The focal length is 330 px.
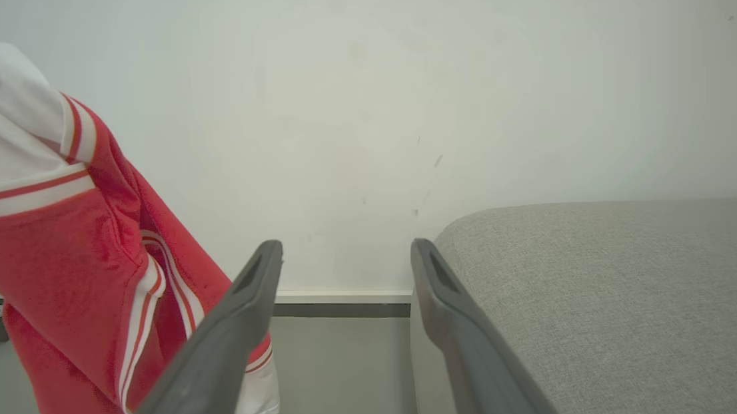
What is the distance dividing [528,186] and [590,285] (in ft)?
1.023

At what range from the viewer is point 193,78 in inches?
19.37

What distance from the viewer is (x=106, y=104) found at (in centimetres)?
51.1

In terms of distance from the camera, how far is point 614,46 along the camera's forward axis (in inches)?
17.97

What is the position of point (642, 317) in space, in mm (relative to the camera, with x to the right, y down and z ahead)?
(198, 80, 224)

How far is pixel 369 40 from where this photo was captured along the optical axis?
1.528ft

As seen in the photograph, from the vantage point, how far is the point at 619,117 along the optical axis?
49.4cm

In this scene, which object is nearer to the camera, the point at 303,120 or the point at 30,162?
the point at 30,162

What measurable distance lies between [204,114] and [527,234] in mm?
491

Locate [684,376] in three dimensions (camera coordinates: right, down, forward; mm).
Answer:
(194, 102, 182)

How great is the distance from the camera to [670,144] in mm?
506

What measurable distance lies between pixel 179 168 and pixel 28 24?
29.2 centimetres

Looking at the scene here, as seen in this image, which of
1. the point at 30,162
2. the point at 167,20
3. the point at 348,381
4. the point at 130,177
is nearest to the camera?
the point at 30,162

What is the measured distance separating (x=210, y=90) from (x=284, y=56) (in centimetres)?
12.7

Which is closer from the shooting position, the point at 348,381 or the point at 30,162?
the point at 30,162

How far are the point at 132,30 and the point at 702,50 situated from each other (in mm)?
798

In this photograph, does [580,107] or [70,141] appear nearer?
[70,141]

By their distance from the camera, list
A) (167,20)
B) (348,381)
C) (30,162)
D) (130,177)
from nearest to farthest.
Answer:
(30,162), (130,177), (167,20), (348,381)

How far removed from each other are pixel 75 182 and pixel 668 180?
2.485 feet

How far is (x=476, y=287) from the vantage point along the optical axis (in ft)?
0.999

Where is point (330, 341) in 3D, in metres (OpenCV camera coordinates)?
(-0.079, 0.279, 0.636)

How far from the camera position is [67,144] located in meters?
0.192

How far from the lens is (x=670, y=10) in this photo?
434 mm
